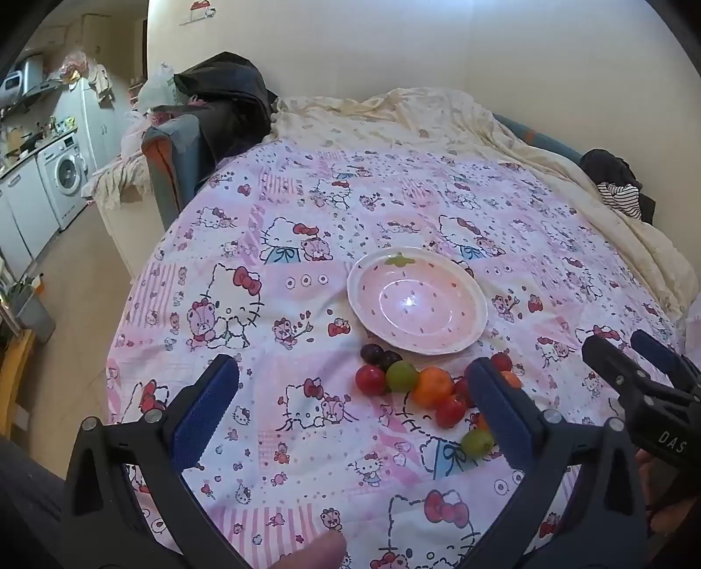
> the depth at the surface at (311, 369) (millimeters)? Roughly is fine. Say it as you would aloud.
two hundred thirty millimetres
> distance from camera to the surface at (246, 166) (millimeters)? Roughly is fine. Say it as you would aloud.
four hundred eighty-nine millimetres
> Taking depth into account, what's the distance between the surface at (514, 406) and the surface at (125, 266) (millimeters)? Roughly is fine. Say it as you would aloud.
one thousand fifty-two millimetres
